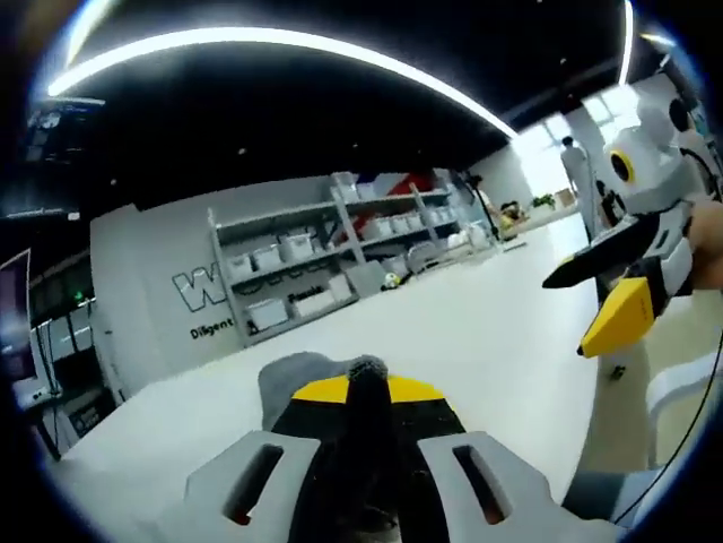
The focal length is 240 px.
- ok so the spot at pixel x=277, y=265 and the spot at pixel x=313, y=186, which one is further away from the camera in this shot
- the spot at pixel x=313, y=186
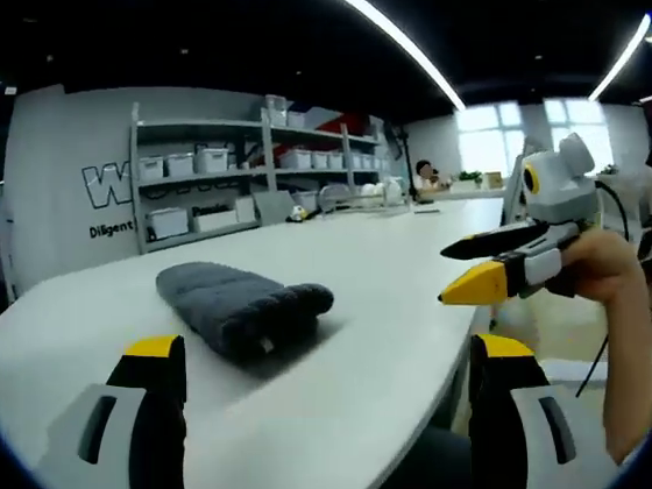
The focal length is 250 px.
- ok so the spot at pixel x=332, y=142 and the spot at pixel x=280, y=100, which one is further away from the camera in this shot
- the spot at pixel x=332, y=142
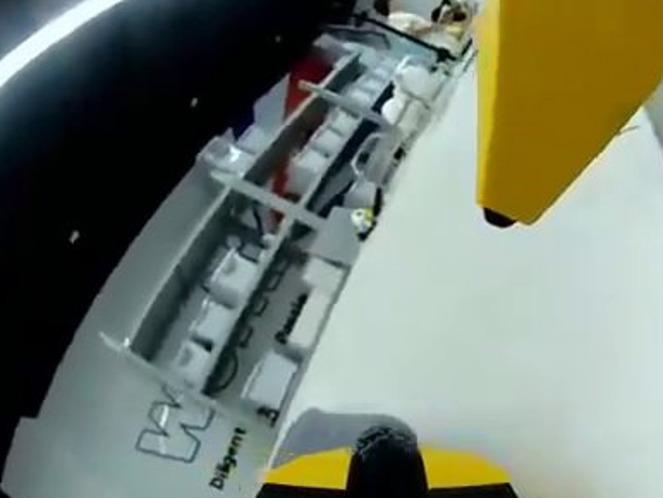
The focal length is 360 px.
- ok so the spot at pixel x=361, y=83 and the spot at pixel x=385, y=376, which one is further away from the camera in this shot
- the spot at pixel x=361, y=83
